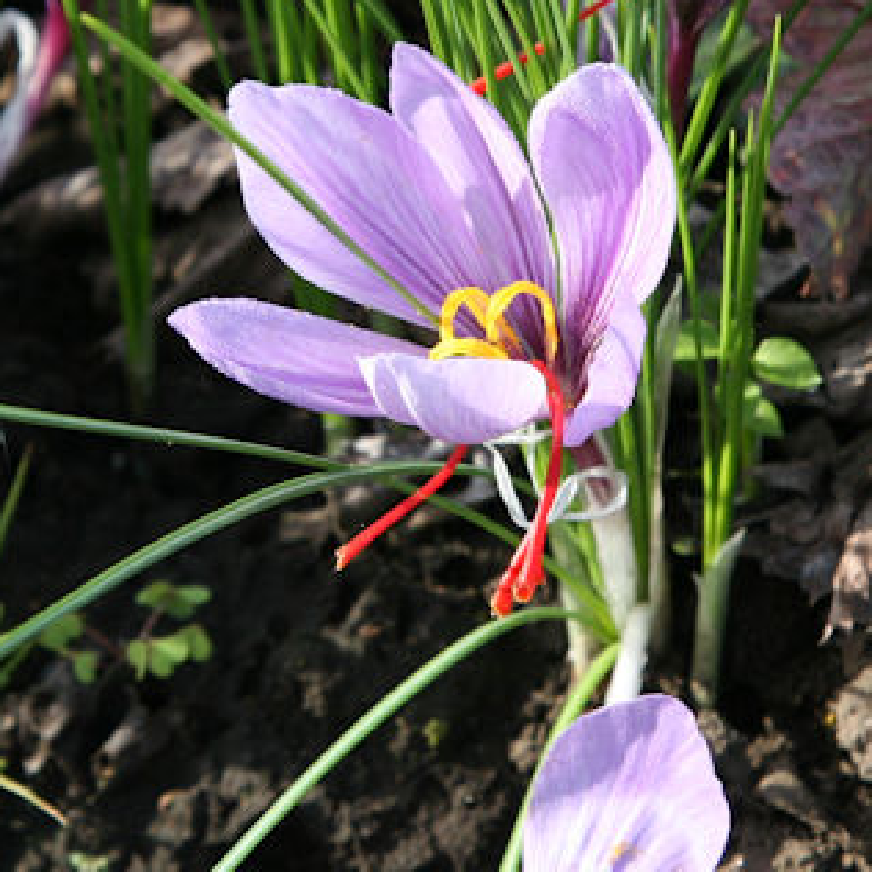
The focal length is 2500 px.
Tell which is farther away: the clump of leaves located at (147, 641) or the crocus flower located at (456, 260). It's the clump of leaves.
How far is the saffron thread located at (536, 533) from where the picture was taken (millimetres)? Looks like 300 mm.
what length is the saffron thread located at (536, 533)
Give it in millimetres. Around 28 mm, longest side.
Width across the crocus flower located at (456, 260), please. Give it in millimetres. The crocus flower located at (456, 260): about 66 mm.
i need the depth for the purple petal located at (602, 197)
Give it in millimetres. Its depth is about 303 mm.
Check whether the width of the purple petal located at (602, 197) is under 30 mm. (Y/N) Y
